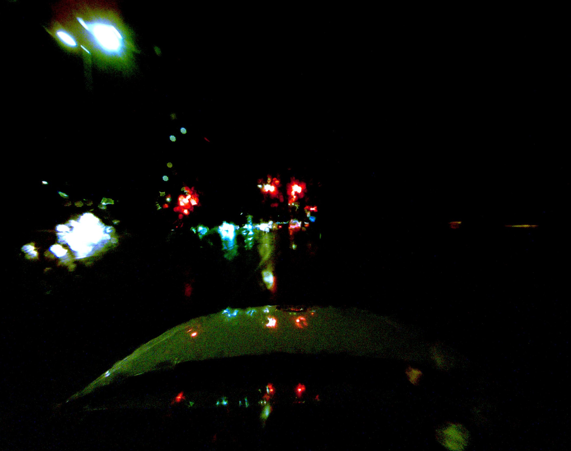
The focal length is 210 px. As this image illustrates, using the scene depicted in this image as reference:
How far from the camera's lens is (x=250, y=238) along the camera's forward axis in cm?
3821

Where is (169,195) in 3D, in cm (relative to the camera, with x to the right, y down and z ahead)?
(-2509, -597, 4477)

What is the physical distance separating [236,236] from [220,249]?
2563cm

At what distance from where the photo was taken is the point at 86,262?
8109mm

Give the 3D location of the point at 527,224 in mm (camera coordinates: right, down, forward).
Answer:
(3150, 2, 2825)

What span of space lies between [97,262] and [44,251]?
332 inches

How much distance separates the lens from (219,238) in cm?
2180

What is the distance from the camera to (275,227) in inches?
1586

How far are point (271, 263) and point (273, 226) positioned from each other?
32341 mm

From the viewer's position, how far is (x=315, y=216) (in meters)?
28.7

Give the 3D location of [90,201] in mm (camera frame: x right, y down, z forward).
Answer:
(-8170, -926, 8785)

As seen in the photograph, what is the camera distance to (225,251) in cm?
1191

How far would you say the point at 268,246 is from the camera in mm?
14518

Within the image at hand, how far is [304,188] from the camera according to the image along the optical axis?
2851 cm

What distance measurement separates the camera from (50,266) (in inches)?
280
